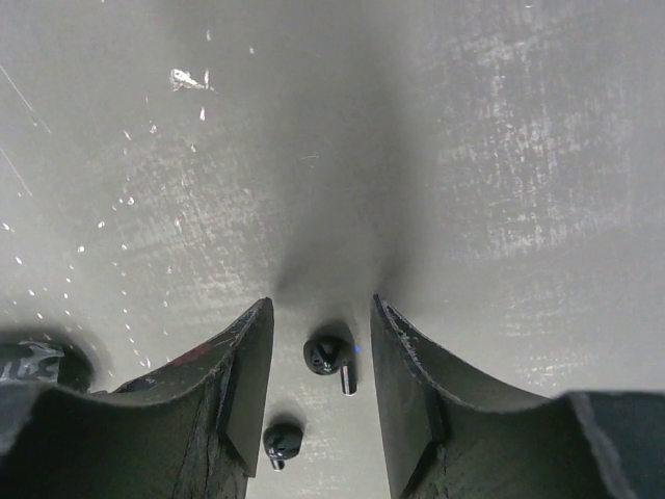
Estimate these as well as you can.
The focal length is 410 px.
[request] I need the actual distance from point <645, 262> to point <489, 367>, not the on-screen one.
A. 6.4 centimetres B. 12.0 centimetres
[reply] A.
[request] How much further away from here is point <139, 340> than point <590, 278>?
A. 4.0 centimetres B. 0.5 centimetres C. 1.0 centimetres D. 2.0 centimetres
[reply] A.
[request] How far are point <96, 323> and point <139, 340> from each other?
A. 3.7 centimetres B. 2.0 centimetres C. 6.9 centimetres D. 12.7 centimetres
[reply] B.
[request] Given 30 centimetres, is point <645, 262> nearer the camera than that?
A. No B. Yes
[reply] B.
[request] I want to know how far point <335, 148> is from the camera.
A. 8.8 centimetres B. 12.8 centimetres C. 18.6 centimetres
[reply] B.
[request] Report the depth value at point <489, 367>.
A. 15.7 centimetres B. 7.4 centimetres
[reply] A.
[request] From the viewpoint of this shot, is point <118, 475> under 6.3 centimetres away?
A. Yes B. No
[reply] A.
